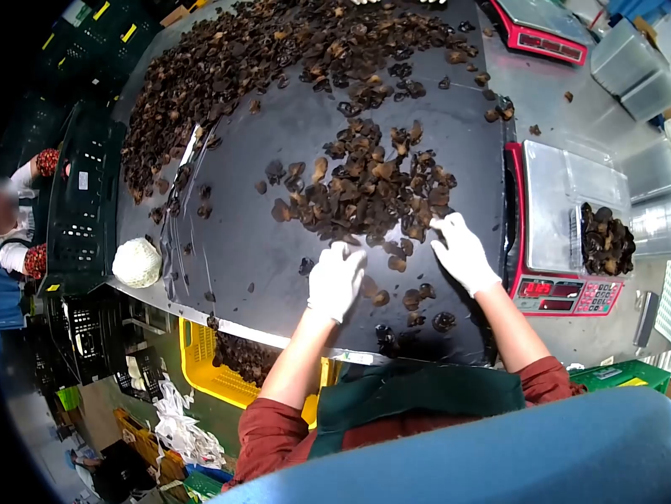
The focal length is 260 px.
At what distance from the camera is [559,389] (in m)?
0.187

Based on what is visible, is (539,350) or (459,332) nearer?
(539,350)

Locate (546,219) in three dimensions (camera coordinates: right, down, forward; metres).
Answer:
(0.320, -0.055, 0.297)

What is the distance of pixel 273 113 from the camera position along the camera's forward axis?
1.668ft

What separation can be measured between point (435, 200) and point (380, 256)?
0.470ft

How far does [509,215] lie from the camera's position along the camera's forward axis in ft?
1.312

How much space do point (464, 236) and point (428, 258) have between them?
8.4 centimetres

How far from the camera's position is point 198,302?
0.528 m

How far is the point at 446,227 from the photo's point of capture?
0.388 meters

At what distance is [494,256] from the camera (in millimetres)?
408

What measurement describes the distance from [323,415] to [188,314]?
1.467 ft

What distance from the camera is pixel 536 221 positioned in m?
0.302

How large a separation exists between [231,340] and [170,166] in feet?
2.147

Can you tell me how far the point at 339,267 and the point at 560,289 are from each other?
394mm

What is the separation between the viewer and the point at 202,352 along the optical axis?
891mm

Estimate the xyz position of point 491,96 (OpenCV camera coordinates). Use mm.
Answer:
(326, -350, 414)

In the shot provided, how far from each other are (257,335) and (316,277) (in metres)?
0.201

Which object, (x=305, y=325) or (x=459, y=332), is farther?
(x=459, y=332)

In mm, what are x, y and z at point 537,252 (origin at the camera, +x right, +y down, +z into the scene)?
(297, -2, 298)

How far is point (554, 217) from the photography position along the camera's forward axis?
294 mm

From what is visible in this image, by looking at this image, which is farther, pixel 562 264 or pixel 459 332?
pixel 459 332
